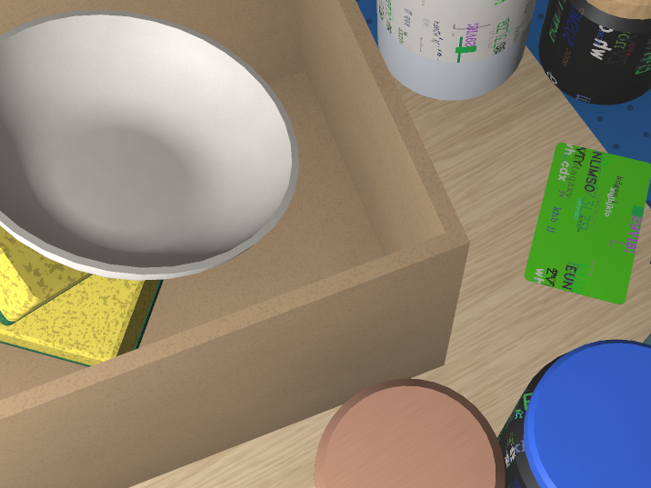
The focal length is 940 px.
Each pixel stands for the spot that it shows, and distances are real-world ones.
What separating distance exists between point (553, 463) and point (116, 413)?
0.162 meters

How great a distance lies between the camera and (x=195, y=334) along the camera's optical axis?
0.325 metres

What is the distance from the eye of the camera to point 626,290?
49.6 cm

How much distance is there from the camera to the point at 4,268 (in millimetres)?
368

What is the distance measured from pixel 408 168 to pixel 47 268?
14.7 cm

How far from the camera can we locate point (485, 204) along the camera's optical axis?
521 millimetres

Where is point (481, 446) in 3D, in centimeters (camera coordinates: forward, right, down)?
(36.3, 6.0, 7.8)

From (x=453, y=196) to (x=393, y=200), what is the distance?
115 mm

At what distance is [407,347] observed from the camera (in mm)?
429

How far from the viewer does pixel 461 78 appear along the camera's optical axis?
0.525 m

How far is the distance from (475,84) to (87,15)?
0.751 ft

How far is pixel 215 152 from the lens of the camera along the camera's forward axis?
1.345ft

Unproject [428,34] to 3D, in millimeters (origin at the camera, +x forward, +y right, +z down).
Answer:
(491, 54, -109)

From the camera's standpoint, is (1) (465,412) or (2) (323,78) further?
(2) (323,78)

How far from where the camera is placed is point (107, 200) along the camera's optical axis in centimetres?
38.2

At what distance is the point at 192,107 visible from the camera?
1.365 feet

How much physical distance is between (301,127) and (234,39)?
66 mm

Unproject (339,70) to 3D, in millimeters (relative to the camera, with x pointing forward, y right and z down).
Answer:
(432, 6, -79)

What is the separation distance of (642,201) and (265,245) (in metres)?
0.208
